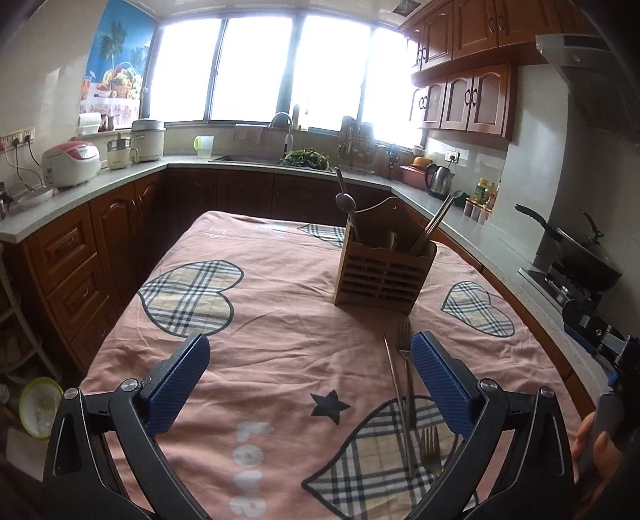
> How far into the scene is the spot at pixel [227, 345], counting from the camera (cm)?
29.0 cm
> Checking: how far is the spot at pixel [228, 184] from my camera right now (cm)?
136.6 cm
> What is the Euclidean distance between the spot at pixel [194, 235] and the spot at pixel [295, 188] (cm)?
96.0 cm
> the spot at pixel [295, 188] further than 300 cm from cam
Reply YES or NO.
NO
